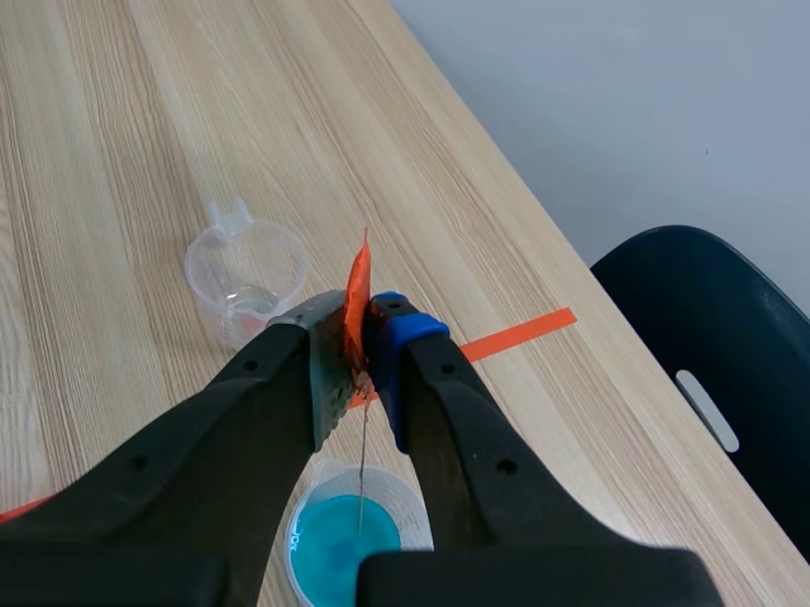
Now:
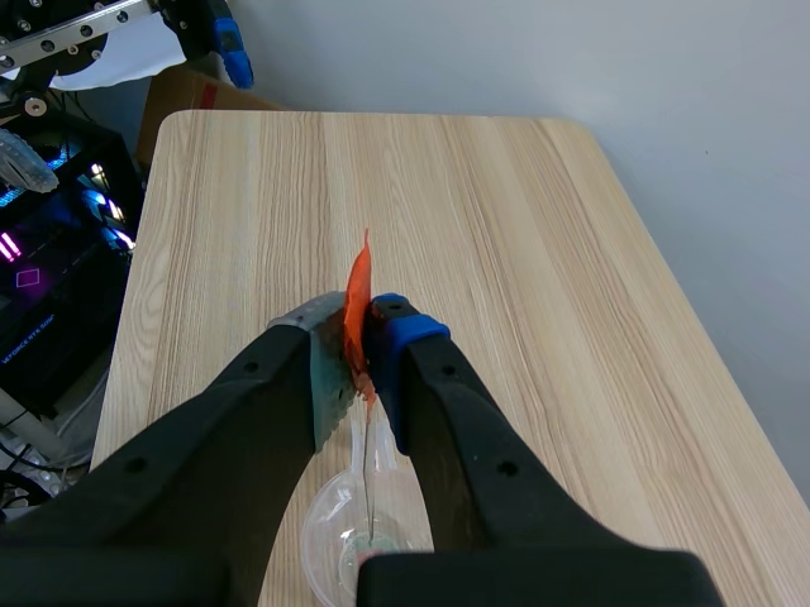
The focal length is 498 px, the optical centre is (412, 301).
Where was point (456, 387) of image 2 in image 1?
on the gripper
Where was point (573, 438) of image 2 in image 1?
[399, 218]
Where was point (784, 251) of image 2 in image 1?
[552, 87]
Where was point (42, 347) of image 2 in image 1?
out of view
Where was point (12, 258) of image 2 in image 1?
out of view
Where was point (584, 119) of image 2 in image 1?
out of view
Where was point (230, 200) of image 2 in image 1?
[44, 69]
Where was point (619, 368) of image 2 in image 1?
[428, 168]
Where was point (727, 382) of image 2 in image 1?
[509, 169]
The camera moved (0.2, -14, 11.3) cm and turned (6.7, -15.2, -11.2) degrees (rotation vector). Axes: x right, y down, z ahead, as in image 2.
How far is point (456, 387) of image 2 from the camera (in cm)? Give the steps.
Same point in image 1: it moves with the camera, so can't triangulate
Depth ≈ 8.2 cm
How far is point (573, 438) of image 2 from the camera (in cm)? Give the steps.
Same point in image 1: (399, 218)
Lens distortion: small
With the camera's turn undone = (399, 218) rotated by (-6.7, 15.2, 11.2) degrees = (543, 287)
Shift in y = 287 − 438 = -151 px
Pixels from centre = 287 − 301 = -14 px
Depth = (focal length × move down − pixels from centre × move ahead) ÷ shift = (498 × (-14) − (-14) × 11.3) ÷ (-151) = (-6972 − (-158.2)) ÷ (-151) = -6813.8 ÷ (-151) = 45.1 cm
